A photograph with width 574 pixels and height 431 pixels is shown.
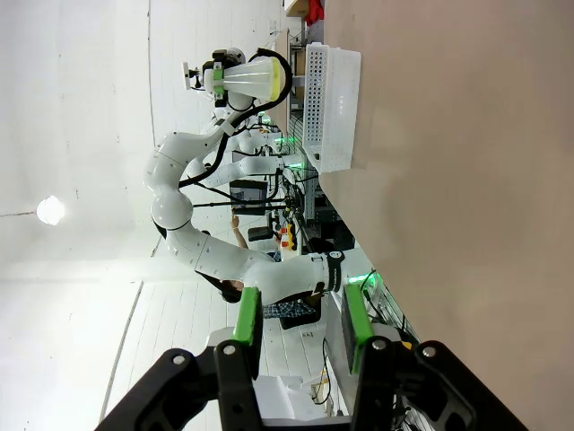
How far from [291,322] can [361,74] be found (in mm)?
2799

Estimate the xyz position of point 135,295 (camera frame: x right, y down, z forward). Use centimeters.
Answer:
(-174.6, 86.0, 336.7)

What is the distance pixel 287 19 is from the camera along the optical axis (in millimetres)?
3709

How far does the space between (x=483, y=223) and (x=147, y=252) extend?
4325 mm

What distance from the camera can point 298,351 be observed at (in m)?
2.793

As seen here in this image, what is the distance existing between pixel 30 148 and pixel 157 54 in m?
2.236

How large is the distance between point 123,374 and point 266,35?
4182 mm

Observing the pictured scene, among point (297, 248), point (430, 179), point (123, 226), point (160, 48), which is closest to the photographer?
point (430, 179)

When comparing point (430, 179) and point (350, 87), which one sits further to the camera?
point (350, 87)

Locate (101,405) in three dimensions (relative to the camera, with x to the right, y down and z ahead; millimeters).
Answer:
(-1561, 1541, 2081)

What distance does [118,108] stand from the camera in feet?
11.952

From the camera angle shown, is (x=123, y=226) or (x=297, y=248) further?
(x=123, y=226)

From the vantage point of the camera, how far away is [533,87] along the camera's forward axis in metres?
0.222

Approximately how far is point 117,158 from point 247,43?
228.1 cm

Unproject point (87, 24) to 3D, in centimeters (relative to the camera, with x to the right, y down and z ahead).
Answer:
(-258.9, -251.3, 305.4)

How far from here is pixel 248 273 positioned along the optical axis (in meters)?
0.903

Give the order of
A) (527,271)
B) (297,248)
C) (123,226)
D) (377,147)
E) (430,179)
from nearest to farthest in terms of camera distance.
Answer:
(527,271), (430,179), (377,147), (297,248), (123,226)

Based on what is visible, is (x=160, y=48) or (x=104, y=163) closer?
(x=160, y=48)

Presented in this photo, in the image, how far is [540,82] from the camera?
211mm

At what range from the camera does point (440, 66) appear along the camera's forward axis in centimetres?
36.1

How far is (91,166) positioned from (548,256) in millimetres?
4704

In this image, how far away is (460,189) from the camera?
0.357 meters

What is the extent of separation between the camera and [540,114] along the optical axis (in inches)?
8.66
